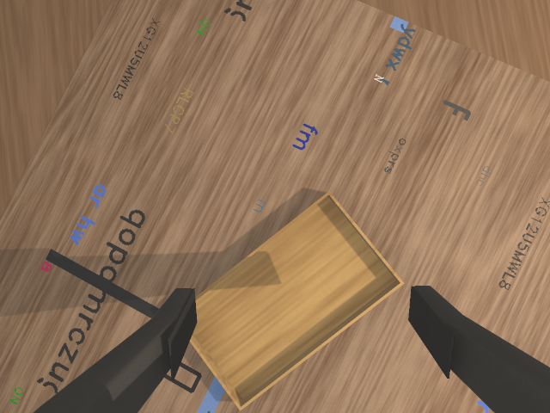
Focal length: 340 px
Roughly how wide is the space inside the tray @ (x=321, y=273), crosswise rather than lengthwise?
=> 2.4 inches
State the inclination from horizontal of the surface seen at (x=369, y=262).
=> 0 degrees
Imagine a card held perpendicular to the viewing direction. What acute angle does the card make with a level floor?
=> 5 degrees
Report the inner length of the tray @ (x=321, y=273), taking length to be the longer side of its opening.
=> 4.4 inches
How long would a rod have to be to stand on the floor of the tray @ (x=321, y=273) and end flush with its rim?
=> 0.3 inches
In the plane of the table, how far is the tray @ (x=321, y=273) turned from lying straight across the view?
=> 38 degrees
